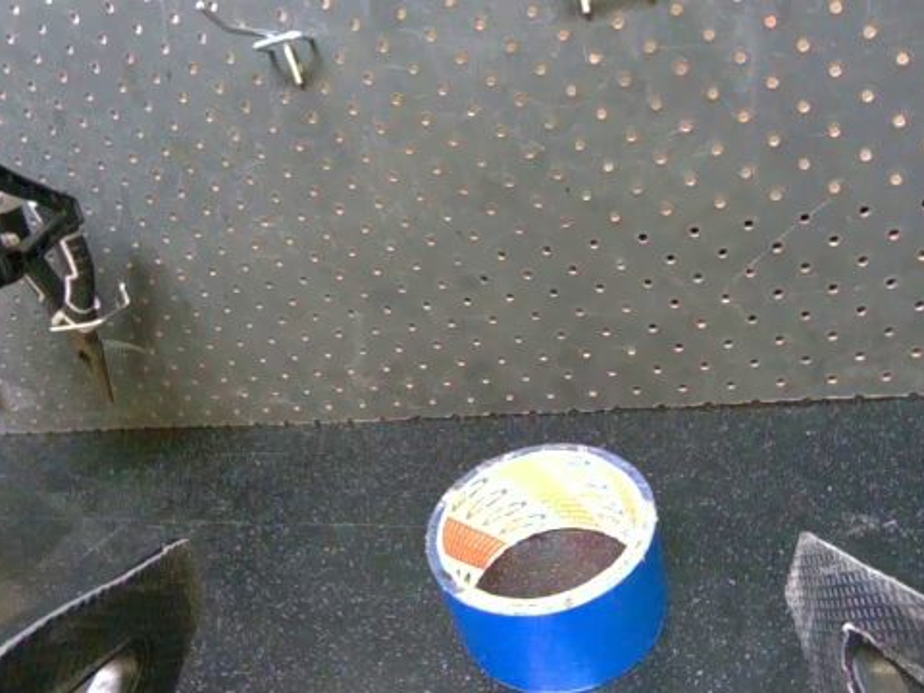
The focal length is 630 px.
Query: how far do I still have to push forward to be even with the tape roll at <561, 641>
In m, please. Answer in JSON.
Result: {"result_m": 0.071}
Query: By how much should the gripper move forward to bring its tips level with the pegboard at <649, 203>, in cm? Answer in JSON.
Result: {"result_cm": 24.5}
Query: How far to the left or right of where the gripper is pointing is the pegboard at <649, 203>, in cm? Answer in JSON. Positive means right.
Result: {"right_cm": 7.3}
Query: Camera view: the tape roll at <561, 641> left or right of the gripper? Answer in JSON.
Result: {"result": "right"}
